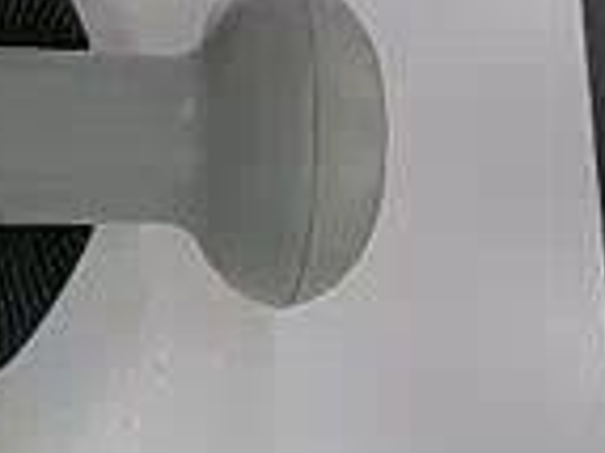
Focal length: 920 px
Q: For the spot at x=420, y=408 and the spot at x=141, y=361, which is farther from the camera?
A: spot at x=420, y=408
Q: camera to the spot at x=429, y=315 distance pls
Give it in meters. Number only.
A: 0.342
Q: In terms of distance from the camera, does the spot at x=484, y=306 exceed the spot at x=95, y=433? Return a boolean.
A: true
